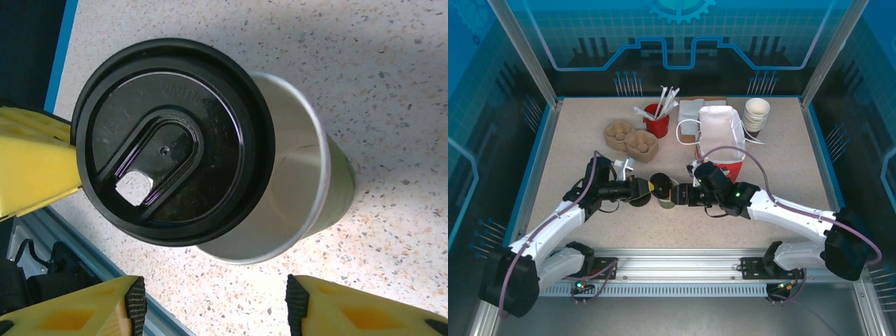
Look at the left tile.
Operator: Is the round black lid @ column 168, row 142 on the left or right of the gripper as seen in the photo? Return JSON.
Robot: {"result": "left"}
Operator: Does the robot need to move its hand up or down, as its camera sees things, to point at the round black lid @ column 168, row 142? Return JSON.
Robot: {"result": "up"}
